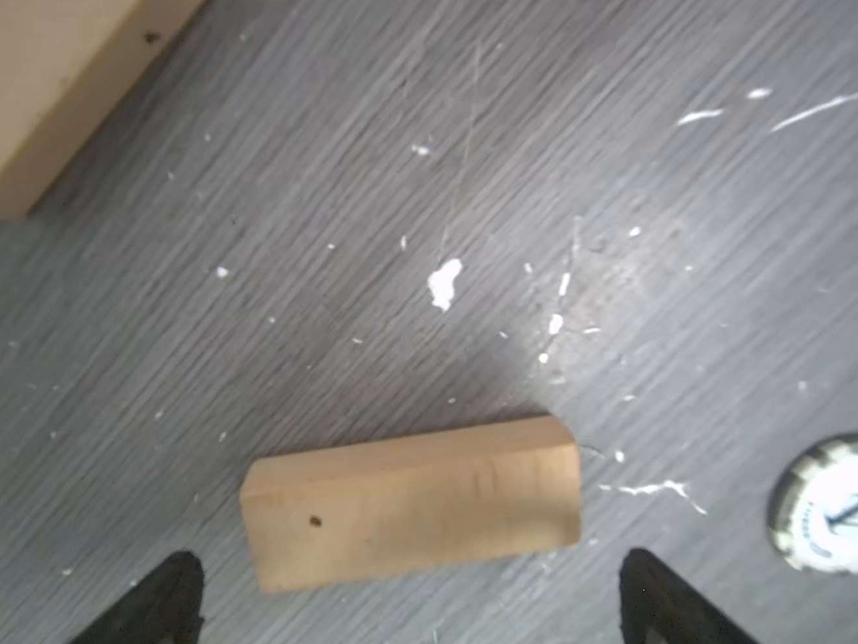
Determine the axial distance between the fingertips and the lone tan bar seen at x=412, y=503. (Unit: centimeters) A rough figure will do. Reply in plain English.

Projected onto the approach axis, the distance from the fingertips to the lone tan bar seen at x=412, y=503 comes to 1 centimeter.

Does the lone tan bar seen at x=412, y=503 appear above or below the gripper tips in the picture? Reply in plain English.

The lone tan bar seen at x=412, y=503 appears above the gripper tips in the picture.

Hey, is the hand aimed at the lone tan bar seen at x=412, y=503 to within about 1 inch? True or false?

true

